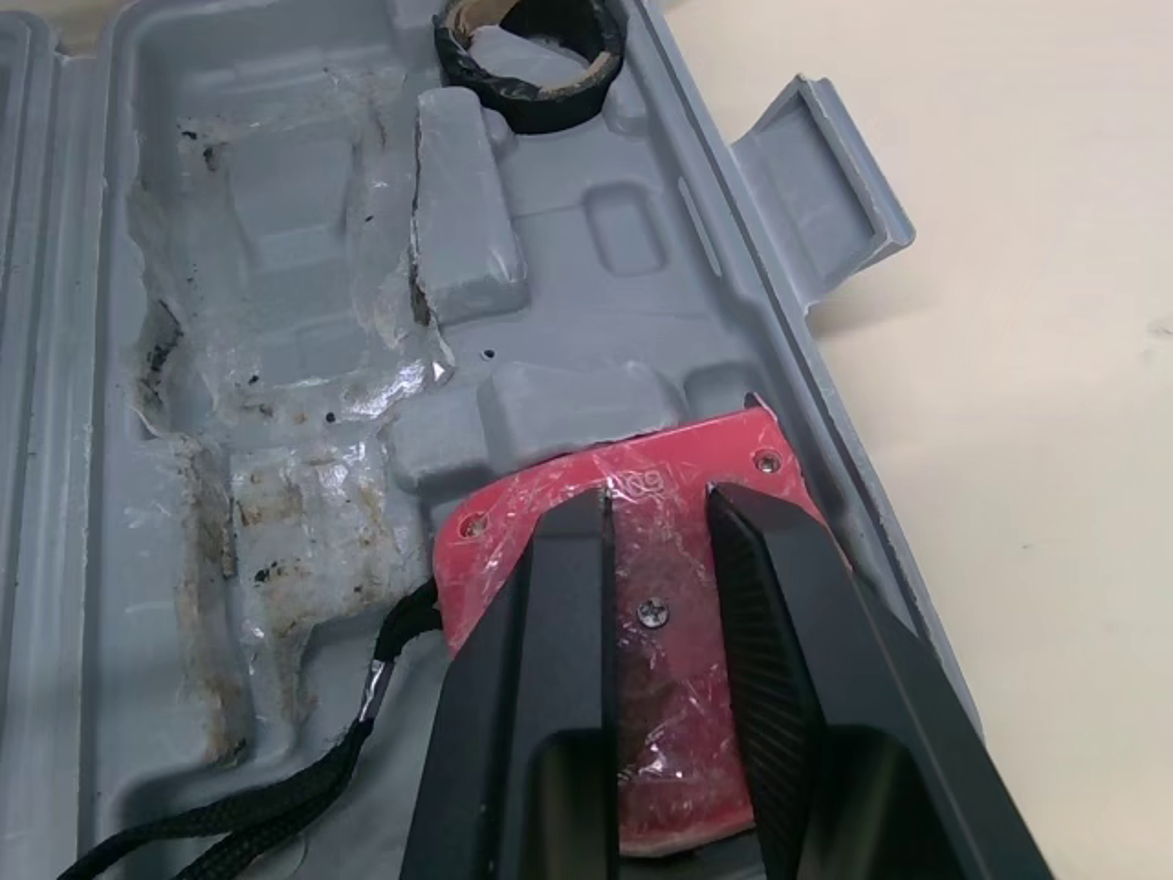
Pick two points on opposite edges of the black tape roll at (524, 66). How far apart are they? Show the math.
Actual span ≈ 4.0 cm
Endpoints: (442, 66), (620, 66)
Span in pixels = 620 - 442 = 178 px
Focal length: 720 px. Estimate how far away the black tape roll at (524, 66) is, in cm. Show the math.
Depth = focal length * actual span / span in pixels = 720 * 4.0 / 178 = 16.2 cm
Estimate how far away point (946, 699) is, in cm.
6.1
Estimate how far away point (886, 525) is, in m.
0.110
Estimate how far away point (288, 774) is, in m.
0.105
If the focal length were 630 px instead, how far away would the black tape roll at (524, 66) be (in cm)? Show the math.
Depth = focal length * actual span / span in pixels = 630 * 4.0 / 178 = 14.2 cm
